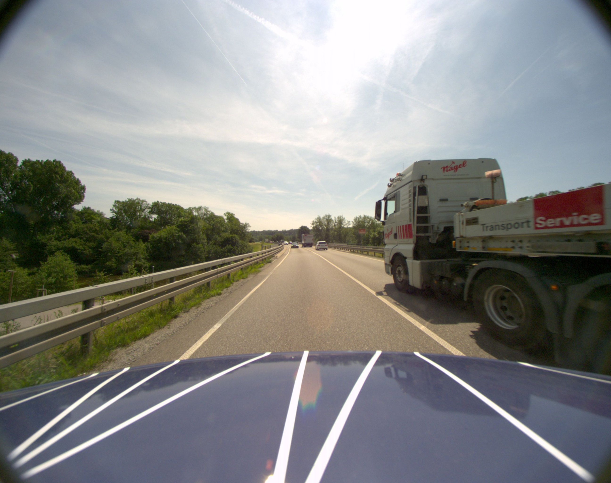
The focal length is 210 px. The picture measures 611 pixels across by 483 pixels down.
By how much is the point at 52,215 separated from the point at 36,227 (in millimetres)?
6190

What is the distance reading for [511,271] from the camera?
422 cm

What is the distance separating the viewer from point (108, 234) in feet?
234

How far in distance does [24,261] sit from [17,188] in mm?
21808

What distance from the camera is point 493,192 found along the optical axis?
398 centimetres

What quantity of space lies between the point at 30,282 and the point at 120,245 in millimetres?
47073

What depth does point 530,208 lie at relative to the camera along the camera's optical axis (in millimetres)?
3251

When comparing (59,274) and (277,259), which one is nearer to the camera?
(277,259)

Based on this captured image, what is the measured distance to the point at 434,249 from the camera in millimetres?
4483

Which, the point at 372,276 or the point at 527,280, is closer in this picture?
the point at 527,280

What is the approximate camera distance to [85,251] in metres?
65.9

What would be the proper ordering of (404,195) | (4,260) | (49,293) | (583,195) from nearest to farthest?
1. (583,195)
2. (404,195)
3. (49,293)
4. (4,260)

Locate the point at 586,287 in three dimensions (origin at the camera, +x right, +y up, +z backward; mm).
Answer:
(4237, -664, -3250)

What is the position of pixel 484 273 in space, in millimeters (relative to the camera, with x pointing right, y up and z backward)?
(3346, -560, -4049)

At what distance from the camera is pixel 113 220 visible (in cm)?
7860

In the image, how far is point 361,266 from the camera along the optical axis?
13.3 m

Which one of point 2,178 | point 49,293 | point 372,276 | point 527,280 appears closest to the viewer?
point 527,280

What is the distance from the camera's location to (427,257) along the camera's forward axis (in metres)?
4.65

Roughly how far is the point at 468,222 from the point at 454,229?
28cm

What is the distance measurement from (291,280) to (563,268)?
315 inches

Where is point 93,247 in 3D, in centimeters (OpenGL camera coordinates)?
(-6842, -125, -6897)

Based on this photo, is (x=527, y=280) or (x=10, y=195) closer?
(x=527, y=280)

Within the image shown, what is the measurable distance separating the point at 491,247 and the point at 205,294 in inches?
292
